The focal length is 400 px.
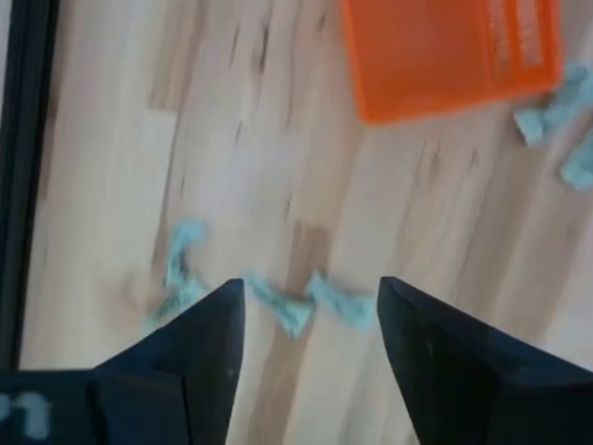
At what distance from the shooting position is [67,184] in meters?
0.292

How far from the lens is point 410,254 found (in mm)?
300

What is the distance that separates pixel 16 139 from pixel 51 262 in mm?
95

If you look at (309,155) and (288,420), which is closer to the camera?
(309,155)

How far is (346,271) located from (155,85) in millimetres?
193

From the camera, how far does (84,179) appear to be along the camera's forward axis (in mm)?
291

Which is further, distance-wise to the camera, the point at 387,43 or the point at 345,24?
the point at 387,43

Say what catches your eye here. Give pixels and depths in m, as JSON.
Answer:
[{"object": "tray", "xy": [452, 52], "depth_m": 0.274}]

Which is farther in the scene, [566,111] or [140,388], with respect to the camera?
[566,111]

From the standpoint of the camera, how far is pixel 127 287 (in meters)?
0.305

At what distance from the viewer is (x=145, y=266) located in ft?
0.991

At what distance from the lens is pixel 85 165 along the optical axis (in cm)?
28.9

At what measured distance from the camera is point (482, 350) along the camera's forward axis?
0.067 m

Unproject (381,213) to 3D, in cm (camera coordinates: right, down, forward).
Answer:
(6.1, -0.7, 29.5)

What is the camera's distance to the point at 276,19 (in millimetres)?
273

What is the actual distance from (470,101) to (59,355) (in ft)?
1.150

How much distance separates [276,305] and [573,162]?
0.235 metres

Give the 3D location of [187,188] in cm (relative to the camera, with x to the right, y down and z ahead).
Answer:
(-8.1, -2.5, 29.2)
